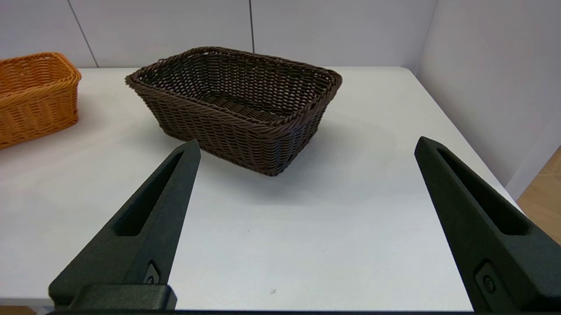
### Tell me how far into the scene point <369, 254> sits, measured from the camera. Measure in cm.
about 29.8 centimeters

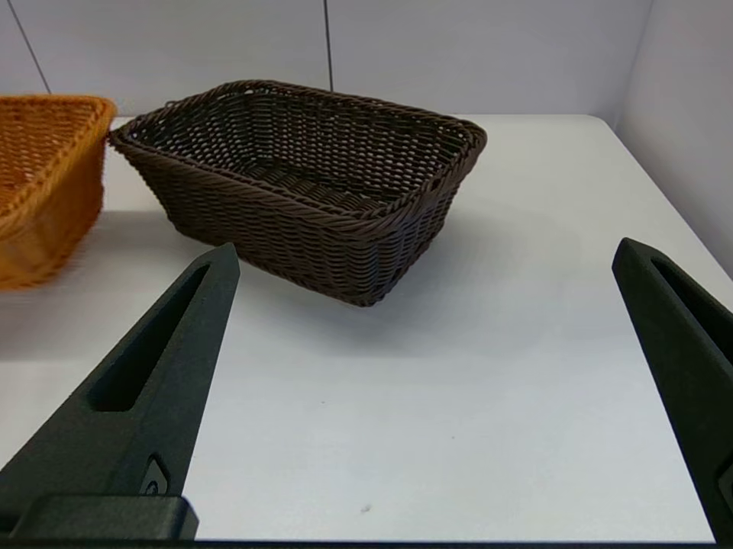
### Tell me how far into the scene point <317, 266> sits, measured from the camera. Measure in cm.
about 38.7 centimeters

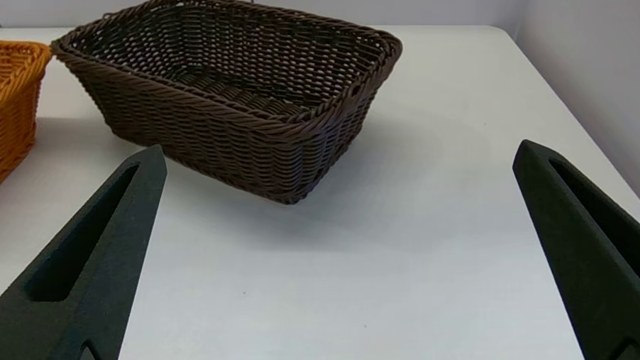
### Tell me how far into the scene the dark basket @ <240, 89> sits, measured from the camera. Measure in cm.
about 55.0 centimeters

